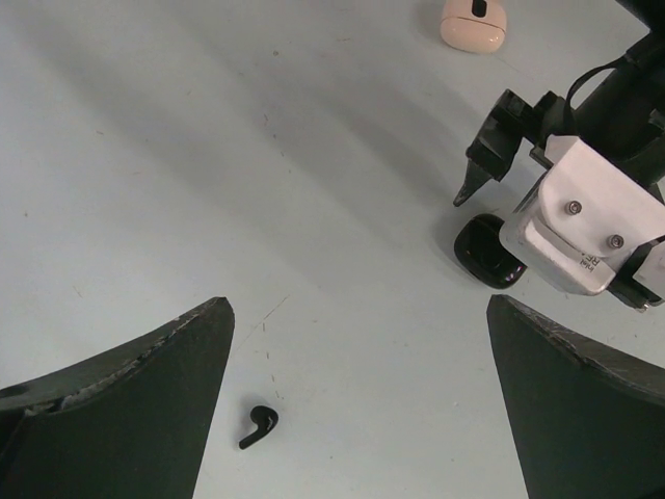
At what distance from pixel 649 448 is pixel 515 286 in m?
0.281

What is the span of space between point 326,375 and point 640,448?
255mm

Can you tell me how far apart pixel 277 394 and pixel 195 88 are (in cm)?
23.4

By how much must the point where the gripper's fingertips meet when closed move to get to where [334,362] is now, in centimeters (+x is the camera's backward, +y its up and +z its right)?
(-16.0, -5.8, -0.8)

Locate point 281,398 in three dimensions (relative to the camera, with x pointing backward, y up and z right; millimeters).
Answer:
(-302, -100, -34)

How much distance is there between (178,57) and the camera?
353 millimetres

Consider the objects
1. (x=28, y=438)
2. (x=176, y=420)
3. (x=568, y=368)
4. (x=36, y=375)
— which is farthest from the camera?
(x=36, y=375)

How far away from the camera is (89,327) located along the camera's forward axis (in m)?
0.307

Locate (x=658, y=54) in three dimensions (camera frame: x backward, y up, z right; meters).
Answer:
(-0.189, 0.087, 0.146)

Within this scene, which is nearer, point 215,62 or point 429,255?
point 429,255

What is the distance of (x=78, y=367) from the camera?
9.4cm

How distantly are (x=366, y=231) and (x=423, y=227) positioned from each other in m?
0.043

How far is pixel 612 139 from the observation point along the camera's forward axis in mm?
209

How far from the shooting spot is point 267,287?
0.318m

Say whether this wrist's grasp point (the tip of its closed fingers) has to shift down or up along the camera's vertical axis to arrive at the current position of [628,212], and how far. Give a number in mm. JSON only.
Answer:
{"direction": "up", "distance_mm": 33}

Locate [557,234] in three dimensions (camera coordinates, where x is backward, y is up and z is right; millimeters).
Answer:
(-162, 6, 84)

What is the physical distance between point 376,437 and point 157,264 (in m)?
0.191

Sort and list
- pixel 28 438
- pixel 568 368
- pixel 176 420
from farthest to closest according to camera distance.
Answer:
pixel 176 420 > pixel 568 368 > pixel 28 438

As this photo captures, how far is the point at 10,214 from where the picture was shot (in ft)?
1.055

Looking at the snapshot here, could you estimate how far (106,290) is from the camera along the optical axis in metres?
0.313

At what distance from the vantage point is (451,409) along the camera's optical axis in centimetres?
30.5

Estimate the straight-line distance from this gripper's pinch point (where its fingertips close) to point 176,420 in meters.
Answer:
0.065

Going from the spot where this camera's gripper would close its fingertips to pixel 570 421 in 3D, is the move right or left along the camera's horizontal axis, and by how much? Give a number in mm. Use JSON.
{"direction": "right", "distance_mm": 38}

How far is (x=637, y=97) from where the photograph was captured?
0.650 ft

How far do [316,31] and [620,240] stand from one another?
0.972 feet

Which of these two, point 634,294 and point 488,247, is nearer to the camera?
point 634,294
